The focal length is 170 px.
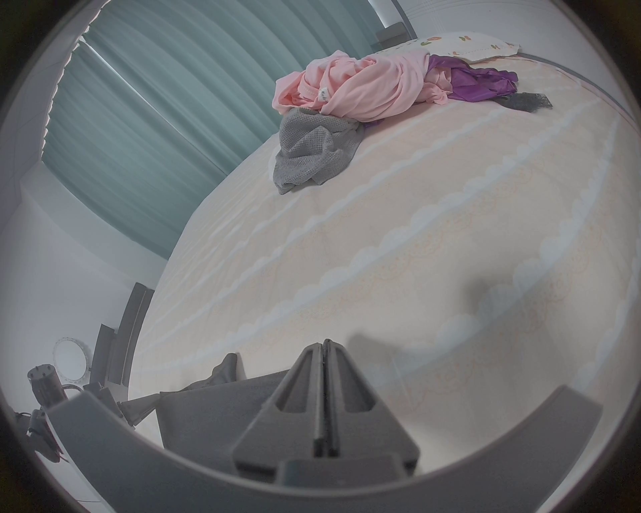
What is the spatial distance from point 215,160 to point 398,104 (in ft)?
5.053

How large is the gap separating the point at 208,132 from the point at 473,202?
1636 millimetres

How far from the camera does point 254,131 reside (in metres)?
1.110

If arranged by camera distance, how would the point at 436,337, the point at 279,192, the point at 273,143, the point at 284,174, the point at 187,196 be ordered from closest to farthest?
the point at 436,337 < the point at 284,174 < the point at 279,192 < the point at 273,143 < the point at 187,196

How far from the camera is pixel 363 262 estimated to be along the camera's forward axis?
5.18 inches

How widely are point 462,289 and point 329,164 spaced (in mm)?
200

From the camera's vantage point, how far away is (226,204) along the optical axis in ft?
1.674

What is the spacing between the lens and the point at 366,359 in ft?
0.313

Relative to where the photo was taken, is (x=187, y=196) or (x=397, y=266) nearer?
(x=397, y=266)

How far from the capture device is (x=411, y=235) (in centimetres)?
12.0

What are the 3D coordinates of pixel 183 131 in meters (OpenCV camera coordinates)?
(-1.080, -0.987, 0.941)

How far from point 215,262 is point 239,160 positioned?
134.4cm

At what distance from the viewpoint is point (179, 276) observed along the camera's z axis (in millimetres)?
454

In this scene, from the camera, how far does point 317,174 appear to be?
221 millimetres

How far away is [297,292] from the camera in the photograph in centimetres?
15.3

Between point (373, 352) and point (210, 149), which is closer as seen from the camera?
point (373, 352)

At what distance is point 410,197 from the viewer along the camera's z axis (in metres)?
0.137

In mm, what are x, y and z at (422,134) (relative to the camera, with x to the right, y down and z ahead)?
(130, -154, 171)

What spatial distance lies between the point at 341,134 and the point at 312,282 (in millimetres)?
219

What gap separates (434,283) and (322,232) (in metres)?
0.113

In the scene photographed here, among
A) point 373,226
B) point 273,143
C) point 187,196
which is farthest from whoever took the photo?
point 187,196

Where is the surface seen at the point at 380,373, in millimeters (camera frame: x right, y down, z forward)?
(35, 68, 87)

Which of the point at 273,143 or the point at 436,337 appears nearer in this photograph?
the point at 436,337
